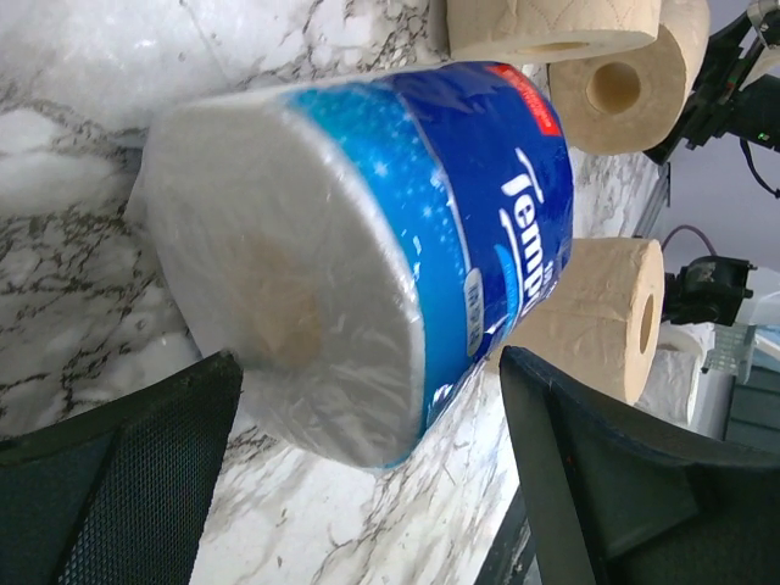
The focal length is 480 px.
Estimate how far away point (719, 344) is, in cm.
109.0
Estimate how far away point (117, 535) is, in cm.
8.1
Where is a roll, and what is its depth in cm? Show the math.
Location: (513, 31)
Edge pixels: (449, 32), (657, 32)
Size in pixels = 657 - 449 = 208 px
True size ≈ 10.6 cm
Depth = focal length · true size / size in pixels = 480 · 10.6 / 208 = 24.5 cm
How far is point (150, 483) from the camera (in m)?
0.09
